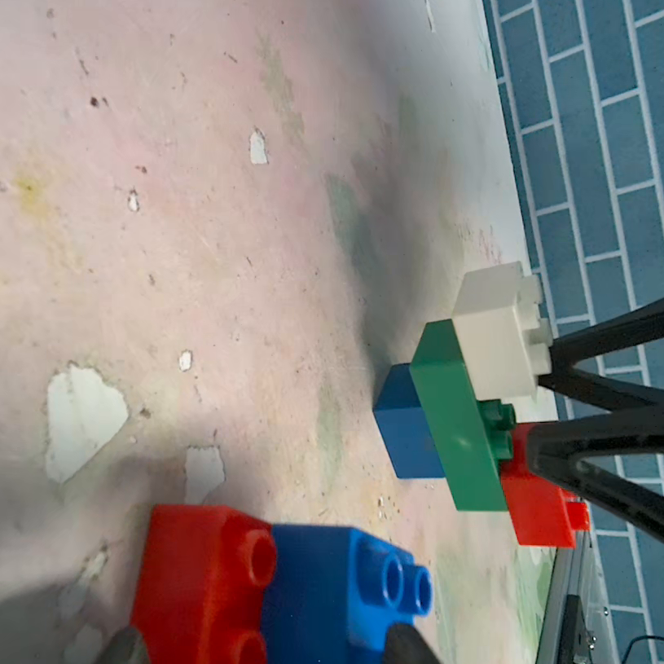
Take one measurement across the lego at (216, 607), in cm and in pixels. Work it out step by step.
Actual size ≈ 2.3 cm
Edge pixels: (134, 599), (261, 612)
Size in the image = √((261 − 134)² + (612 − 599)²) = 128 px
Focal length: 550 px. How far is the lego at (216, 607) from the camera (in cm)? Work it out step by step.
Depth = focal length × actual size ÷ size in the image = 550 × 2.3 ÷ 128 = 9.9 cm
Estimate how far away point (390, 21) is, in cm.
27.9
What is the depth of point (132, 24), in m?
0.122
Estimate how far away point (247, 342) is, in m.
0.141
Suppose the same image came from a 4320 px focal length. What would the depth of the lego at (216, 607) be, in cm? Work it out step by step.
Depth = focal length × actual size ÷ size in the image = 4320 × 2.3 ÷ 128 = 77.6 cm
